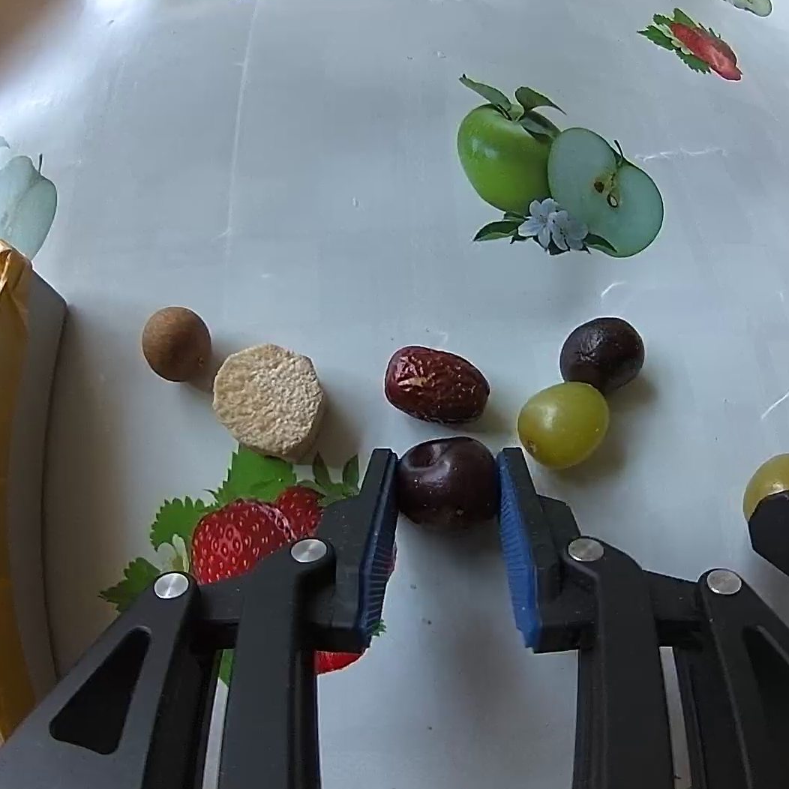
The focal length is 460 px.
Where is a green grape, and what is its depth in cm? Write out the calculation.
Pixel: (565, 419)
Edges: (535, 394), (593, 452)
Apparent size = sqrt((593 - 535)**2 + (452 - 394)**2) = 82 px
Actual size ~ 2.3 cm
Depth = focal length * actual size / apparent size = 460 * 2.3 / 82 = 12.9 cm
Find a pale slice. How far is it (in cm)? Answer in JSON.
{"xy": [270, 398], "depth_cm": 11.7}
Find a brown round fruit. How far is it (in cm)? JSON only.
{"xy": [174, 334], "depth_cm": 11.4}
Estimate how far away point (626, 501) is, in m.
0.133
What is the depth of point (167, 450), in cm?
12.0
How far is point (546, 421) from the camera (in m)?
0.125
